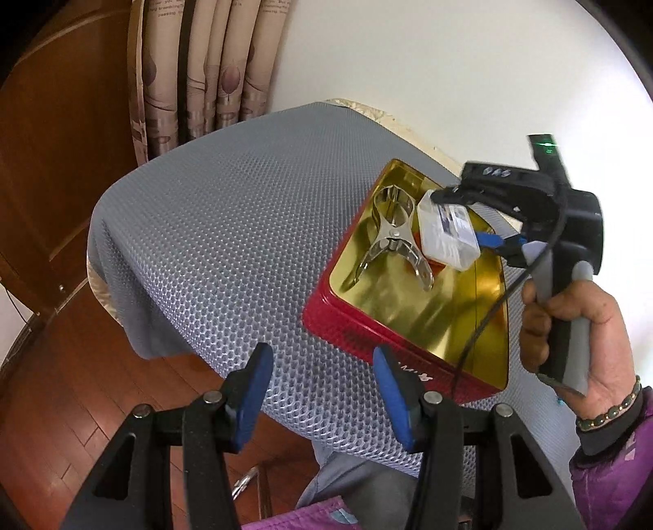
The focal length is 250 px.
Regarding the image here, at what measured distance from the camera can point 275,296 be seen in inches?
8.31

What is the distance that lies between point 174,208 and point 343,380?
0.786ft

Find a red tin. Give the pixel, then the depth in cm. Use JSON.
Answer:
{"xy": [359, 332], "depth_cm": 16.6}

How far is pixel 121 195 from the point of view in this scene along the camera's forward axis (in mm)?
218

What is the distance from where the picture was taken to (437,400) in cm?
7.3

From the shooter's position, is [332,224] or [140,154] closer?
[332,224]

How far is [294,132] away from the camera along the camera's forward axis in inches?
14.31

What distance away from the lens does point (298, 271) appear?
0.754 ft

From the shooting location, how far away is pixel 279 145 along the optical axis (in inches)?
13.11

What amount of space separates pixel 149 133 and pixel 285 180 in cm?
49.6

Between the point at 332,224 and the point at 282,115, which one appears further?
the point at 282,115

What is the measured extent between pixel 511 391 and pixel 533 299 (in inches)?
6.49

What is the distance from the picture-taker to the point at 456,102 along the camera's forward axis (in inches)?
15.43

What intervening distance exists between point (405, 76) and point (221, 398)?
652 mm

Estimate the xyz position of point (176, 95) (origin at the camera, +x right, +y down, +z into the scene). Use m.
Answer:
(-0.361, -0.459, 0.413)

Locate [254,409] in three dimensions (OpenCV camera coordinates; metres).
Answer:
(-0.025, 0.048, 0.082)

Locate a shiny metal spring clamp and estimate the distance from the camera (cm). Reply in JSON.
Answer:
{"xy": [394, 241], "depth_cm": 22.8}

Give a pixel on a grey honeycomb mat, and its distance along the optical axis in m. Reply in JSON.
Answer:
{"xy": [225, 228], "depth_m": 0.233}

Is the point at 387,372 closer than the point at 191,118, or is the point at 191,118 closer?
the point at 387,372

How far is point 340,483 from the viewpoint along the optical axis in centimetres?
18.4
